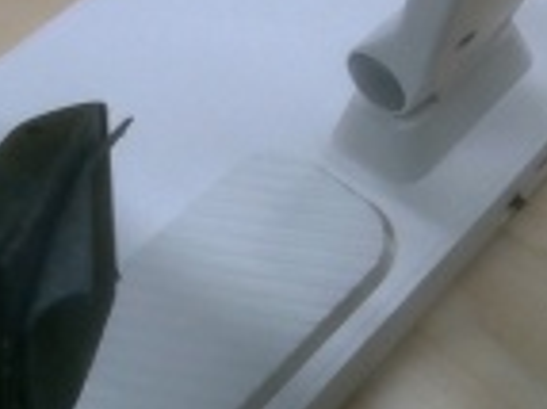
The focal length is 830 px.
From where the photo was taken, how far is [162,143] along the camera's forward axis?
0.605ft

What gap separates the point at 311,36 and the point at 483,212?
0.061 m

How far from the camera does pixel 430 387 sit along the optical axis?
16.4 cm

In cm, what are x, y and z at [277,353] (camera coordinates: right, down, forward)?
(0.1, 2.6, 15.1)

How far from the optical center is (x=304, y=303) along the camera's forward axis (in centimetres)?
15.6

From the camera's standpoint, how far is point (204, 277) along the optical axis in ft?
0.525

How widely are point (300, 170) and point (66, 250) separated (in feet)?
0.305

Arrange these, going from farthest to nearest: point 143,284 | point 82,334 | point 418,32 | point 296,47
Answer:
point 296,47
point 143,284
point 418,32
point 82,334

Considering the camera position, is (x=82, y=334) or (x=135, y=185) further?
(x=135, y=185)

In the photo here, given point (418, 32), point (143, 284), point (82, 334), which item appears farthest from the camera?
point (143, 284)

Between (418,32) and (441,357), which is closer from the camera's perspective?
(418,32)

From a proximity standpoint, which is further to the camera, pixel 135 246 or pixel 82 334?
pixel 135 246

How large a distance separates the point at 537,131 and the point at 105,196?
110 millimetres

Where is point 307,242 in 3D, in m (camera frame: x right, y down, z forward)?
(0.007, 0.007, 0.162)

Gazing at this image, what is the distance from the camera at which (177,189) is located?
6.93 inches

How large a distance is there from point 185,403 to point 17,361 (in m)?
0.078

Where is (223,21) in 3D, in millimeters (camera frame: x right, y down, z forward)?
(-12, -46, 204)

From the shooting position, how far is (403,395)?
0.163 m

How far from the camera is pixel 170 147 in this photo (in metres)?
0.184

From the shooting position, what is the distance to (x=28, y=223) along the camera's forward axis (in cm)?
7.4

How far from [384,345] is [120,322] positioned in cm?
5.0

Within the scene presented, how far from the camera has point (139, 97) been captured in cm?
19.4

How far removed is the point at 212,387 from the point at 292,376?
0.048 feet
